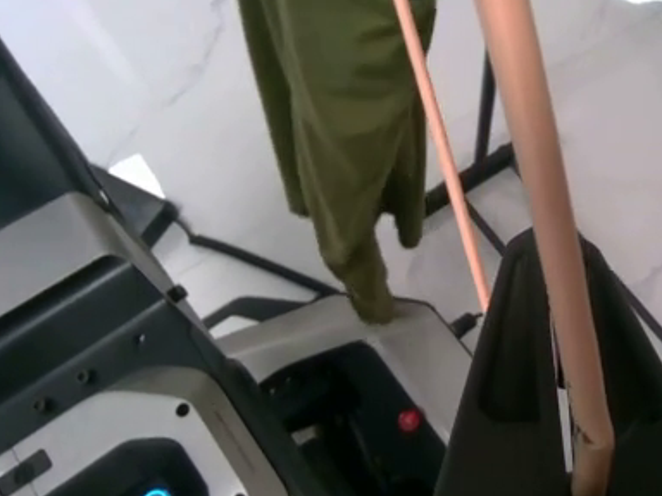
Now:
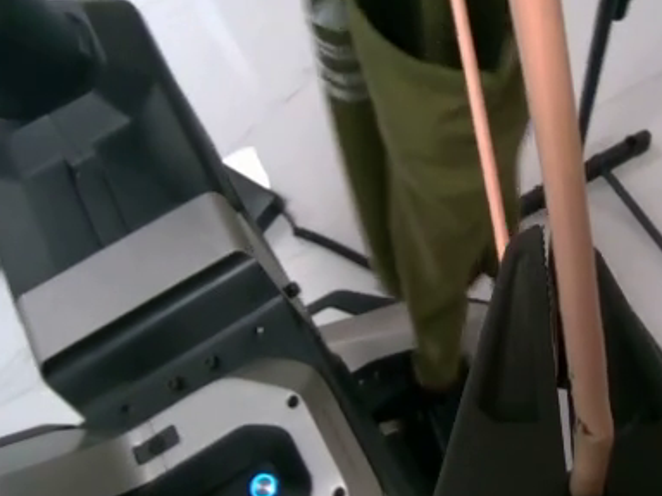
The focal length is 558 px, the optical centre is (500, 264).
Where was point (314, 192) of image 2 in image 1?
[209, 194]
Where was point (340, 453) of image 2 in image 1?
[238, 458]
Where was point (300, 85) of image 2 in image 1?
[189, 83]
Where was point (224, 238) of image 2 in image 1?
[93, 242]
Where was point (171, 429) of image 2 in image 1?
[40, 454]
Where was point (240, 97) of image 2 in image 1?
[119, 97]
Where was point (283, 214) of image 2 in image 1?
[177, 222]
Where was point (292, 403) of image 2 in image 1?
[181, 412]
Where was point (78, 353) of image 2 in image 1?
out of view
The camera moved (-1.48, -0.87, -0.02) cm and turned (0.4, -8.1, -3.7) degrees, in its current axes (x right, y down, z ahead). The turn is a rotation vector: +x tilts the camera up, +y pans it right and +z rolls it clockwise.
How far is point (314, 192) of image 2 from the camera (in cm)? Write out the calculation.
Match in image 1: (209, 194)
Lens distortion: small
Corrected for the turn = (209, 194) rotated by (-0.4, 8.1, 3.7) degrees = (308, 187)
Parallax in x = 308 - 314 = -6 px, too small to triangulate
Depth by eye ≈ 120.5 cm
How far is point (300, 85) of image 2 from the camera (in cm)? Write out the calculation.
Match in image 1: (189, 83)
Lens distortion: small
Corrected for the turn = (189, 83) rotated by (-0.4, 8.1, 3.7) degrees = (297, 83)
Parallax in x = 297 - 300 = -3 px, too small to triangulate
Depth by eye ≈ 130.8 cm
